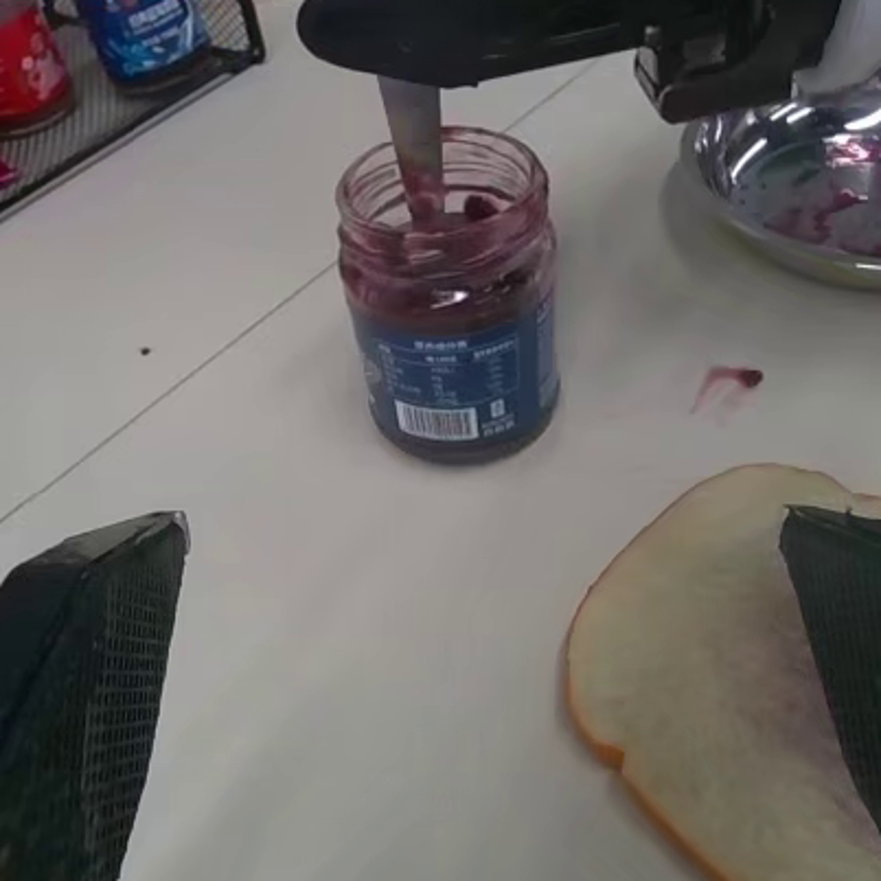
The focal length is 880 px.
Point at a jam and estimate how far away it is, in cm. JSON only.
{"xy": [450, 292], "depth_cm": 20.7}
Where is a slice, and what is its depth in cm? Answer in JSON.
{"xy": [693, 689], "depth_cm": 18.7}
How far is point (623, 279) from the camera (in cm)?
30.5
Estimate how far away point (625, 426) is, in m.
0.258
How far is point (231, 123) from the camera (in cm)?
42.3
